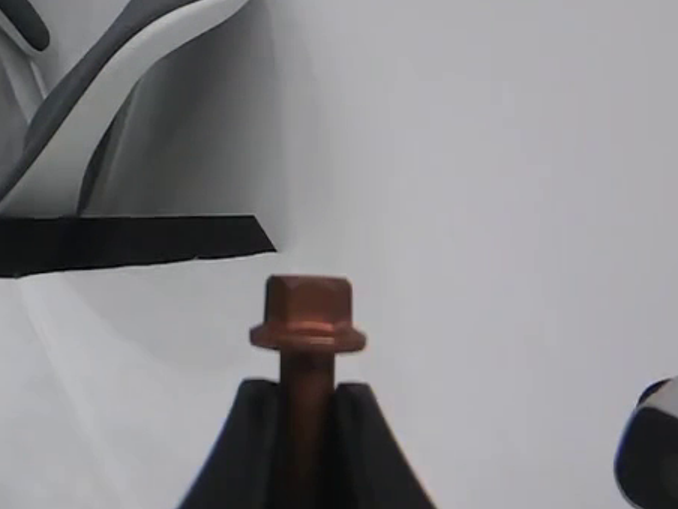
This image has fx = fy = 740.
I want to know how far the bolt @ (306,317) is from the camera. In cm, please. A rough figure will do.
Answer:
11 cm.
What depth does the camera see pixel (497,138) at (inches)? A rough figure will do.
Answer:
21 in.
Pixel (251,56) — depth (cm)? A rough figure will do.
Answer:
66 cm.
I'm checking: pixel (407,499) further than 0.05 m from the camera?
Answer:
Yes.
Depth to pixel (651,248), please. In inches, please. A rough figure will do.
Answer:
19 in.
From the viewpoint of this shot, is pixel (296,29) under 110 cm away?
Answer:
Yes.
